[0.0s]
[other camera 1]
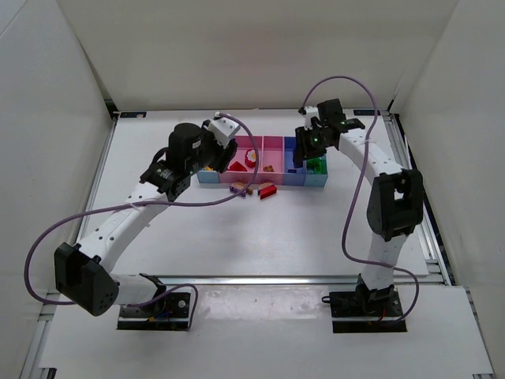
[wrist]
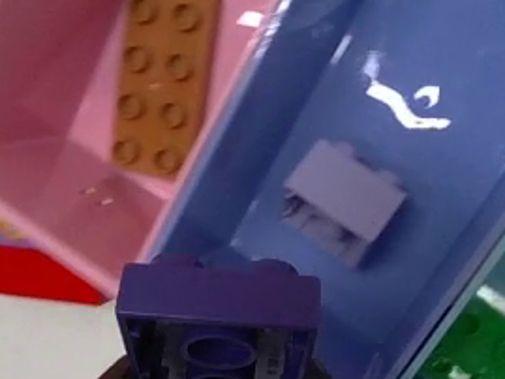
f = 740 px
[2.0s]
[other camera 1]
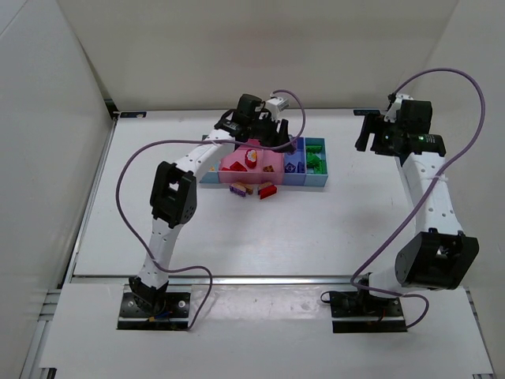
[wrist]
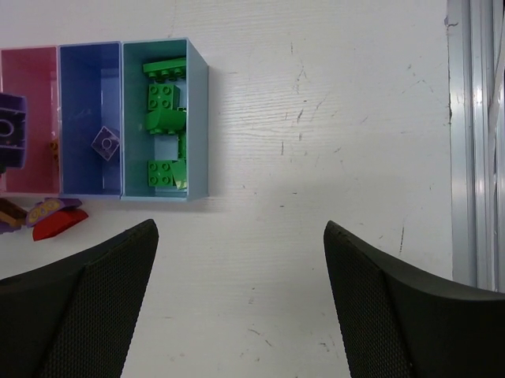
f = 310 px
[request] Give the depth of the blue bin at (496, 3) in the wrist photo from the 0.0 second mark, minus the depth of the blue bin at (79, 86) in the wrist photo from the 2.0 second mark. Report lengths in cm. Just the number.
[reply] -13
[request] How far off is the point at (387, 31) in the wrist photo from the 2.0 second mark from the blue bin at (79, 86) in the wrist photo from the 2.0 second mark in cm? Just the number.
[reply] 36
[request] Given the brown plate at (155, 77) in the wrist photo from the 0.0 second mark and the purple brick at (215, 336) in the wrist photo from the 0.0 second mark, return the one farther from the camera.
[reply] brown plate
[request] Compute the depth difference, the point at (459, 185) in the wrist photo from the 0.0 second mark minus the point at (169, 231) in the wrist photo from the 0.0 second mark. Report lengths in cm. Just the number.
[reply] 4
